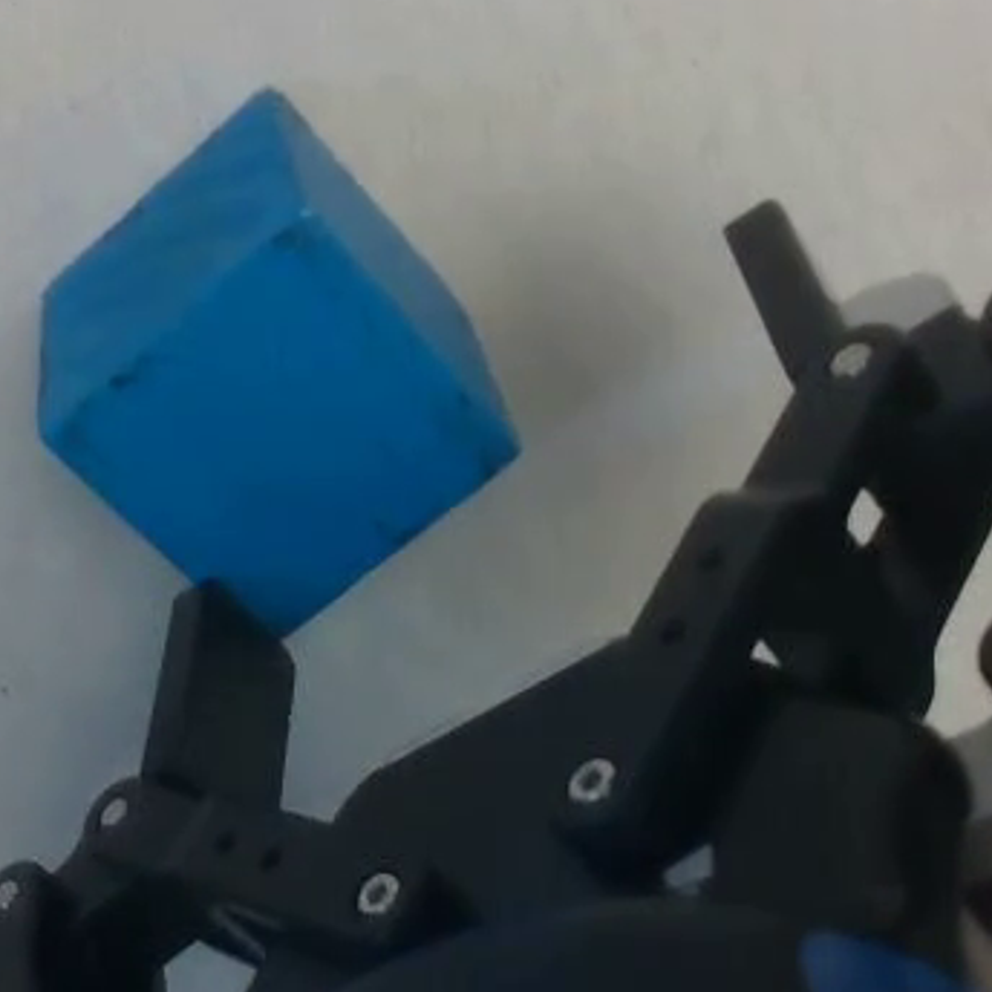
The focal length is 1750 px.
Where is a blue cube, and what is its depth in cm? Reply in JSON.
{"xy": [272, 361], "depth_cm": 23.5}
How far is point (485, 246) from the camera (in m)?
0.281
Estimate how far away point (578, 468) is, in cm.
30.6
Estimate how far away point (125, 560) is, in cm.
30.8
